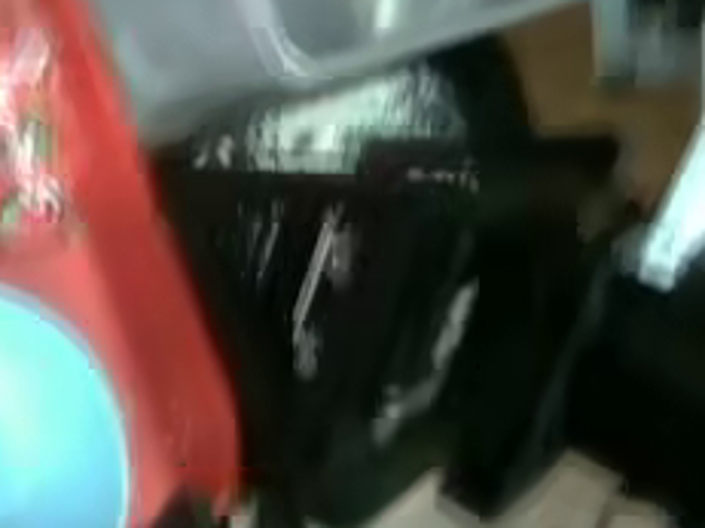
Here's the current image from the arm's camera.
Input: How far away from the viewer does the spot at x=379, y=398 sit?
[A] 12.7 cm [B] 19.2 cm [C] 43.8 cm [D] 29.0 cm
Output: B
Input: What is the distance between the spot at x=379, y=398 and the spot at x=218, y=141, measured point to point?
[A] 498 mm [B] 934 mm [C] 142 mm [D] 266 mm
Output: D
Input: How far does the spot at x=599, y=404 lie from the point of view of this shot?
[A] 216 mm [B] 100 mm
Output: A
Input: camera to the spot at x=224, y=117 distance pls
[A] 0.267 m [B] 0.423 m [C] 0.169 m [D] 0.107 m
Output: B
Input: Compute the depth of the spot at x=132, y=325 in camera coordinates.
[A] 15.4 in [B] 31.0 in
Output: A
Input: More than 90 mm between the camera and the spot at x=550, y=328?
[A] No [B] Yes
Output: B
